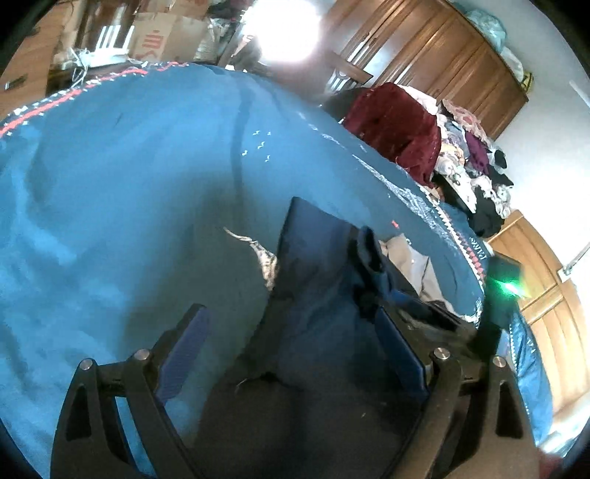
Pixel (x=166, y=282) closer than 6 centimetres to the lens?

No

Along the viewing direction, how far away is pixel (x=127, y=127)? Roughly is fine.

Maybe 21 centimetres.

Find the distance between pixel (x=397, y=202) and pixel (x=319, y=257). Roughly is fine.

Just about 55 centimetres.

